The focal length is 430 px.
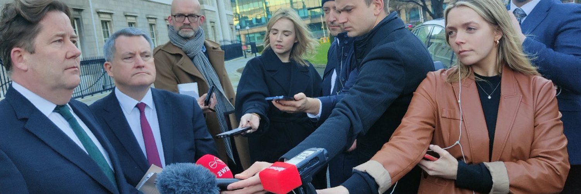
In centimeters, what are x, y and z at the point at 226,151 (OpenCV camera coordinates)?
(-59, 51, 396)

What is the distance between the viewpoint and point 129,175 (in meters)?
2.45

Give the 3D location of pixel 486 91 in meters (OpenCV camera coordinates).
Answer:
(0.97, -0.03, 2.11)

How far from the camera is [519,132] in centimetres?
193

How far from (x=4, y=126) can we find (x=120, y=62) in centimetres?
113

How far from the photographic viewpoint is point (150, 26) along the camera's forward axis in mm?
28703

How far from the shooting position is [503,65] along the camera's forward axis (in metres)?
2.12

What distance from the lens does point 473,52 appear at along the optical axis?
211 cm

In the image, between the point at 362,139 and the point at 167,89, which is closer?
the point at 362,139

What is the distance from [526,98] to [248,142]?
241 centimetres

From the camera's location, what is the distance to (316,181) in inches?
150

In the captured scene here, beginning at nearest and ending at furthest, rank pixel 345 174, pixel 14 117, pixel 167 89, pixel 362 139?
pixel 14 117 < pixel 362 139 < pixel 345 174 < pixel 167 89

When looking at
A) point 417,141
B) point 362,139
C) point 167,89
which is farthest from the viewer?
point 167,89

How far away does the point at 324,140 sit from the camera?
181cm

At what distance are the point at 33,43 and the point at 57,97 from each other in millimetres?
247

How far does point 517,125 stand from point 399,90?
0.55 meters

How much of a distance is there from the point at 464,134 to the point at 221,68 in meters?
2.75

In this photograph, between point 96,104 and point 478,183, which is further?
point 96,104

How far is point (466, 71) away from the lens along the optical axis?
214cm

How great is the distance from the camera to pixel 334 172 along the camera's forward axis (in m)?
3.19

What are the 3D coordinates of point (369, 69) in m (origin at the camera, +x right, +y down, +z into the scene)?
(0.38, -0.13, 2.08)

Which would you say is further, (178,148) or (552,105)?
(178,148)

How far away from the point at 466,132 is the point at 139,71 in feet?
6.41
